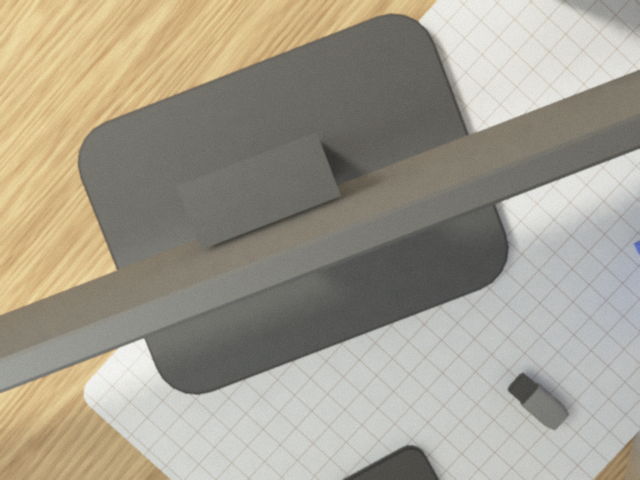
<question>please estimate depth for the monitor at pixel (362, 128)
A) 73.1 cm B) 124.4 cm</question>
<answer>A</answer>
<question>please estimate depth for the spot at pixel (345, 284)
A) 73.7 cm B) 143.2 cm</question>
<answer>A</answer>
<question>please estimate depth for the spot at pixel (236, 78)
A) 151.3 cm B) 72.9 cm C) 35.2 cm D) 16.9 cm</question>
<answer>B</answer>
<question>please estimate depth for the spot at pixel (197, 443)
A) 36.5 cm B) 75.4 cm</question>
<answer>B</answer>
